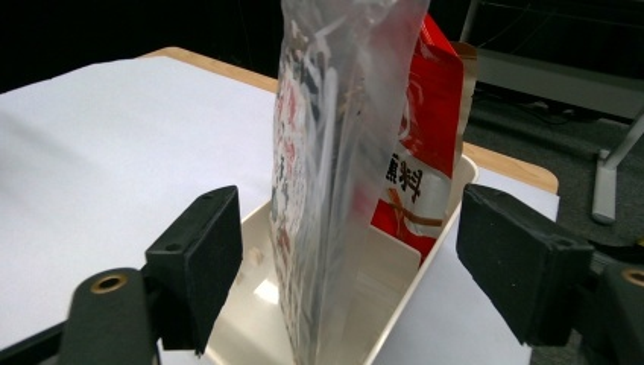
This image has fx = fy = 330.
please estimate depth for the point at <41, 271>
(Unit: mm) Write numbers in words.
two hundred ninety millimetres
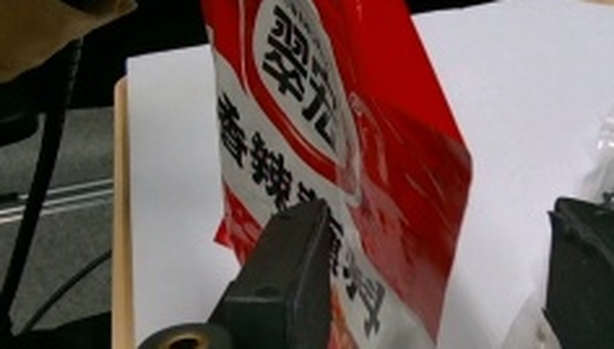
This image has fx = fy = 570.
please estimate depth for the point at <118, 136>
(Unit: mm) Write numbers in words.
four hundred fifty-four millimetres
